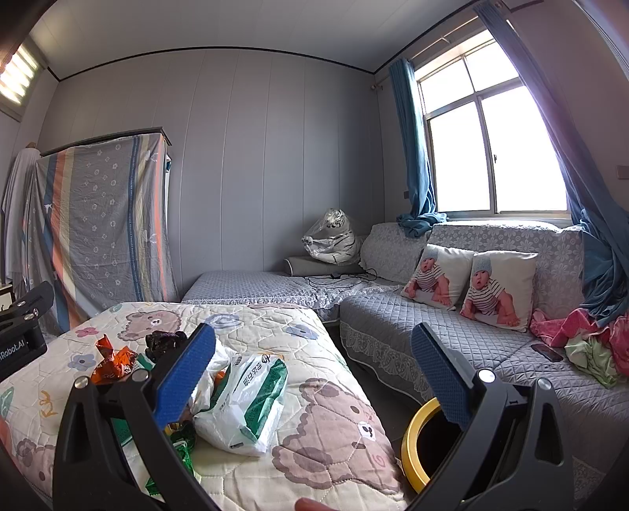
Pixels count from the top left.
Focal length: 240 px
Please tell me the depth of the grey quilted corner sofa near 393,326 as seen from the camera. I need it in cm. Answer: 93.1 cm
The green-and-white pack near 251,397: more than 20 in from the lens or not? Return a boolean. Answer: False
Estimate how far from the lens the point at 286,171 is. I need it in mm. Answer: 2238 mm
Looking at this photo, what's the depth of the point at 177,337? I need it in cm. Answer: 34.8 cm
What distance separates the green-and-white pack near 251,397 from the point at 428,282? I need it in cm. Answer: 122.0 cm
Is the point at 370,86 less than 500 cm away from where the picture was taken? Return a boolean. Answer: True
